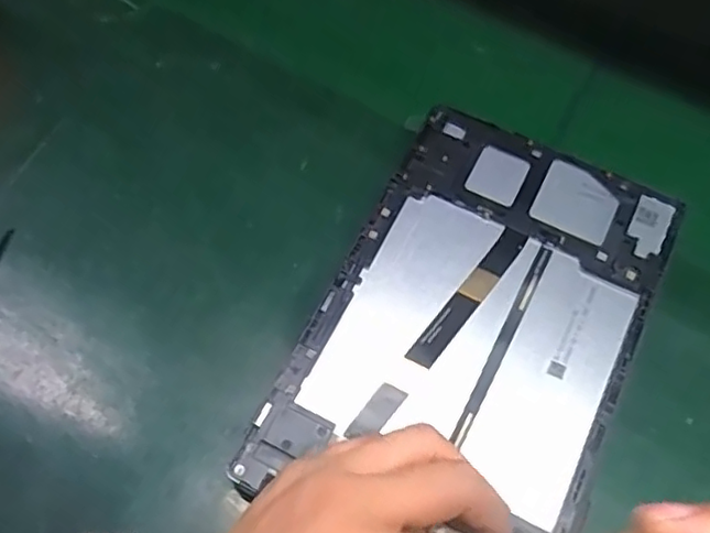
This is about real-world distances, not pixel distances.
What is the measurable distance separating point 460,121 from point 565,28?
0.469m

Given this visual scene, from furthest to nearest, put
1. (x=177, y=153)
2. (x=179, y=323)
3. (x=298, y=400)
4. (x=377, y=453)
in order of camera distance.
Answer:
(x=177, y=153) > (x=179, y=323) > (x=298, y=400) > (x=377, y=453)

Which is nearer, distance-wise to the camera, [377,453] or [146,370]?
[377,453]

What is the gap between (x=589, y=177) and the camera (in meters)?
0.387

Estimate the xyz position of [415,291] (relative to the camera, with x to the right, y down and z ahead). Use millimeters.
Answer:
(31, 13, 353)

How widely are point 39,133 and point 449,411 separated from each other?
0.290 metres

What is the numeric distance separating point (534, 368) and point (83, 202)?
264 millimetres

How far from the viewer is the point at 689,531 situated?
15.9 centimetres

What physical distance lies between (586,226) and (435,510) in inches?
7.39

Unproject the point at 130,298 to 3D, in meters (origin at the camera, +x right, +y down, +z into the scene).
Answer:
(-0.121, 0.018, 0.364)

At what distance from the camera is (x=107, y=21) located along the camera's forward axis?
455 mm

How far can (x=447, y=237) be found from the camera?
367mm

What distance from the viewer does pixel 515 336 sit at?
0.343 metres

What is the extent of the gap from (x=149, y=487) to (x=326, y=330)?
115 mm

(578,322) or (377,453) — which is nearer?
(377,453)

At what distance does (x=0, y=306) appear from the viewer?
366 millimetres

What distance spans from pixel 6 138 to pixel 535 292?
1.052 feet

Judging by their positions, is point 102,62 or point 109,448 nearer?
point 109,448

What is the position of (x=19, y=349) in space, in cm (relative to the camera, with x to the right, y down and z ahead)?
(-17.6, 4.4, 35.4)

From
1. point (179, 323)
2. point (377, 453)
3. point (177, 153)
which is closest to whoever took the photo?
point (377, 453)

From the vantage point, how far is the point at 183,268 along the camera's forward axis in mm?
377

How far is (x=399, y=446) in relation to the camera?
28.1 cm

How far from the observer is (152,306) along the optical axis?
364 mm
